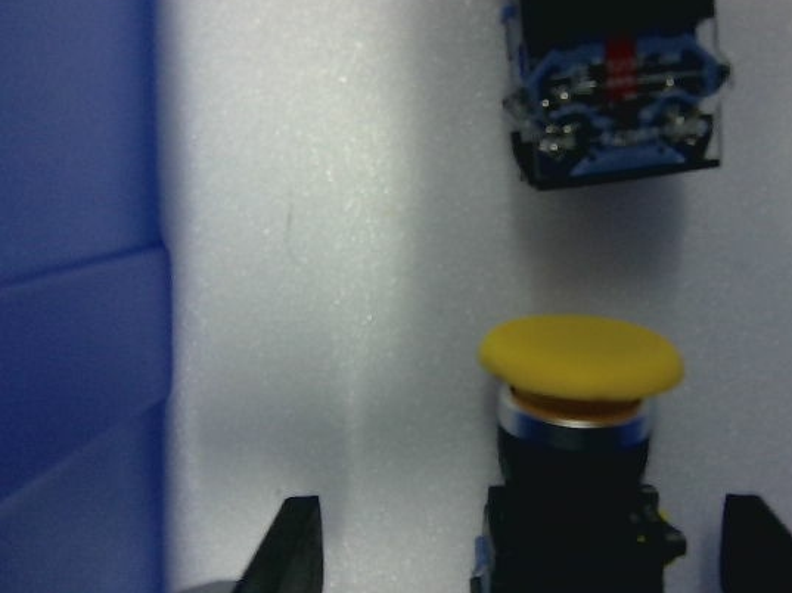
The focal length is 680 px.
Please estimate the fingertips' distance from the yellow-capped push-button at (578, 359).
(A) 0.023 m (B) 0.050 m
(B)
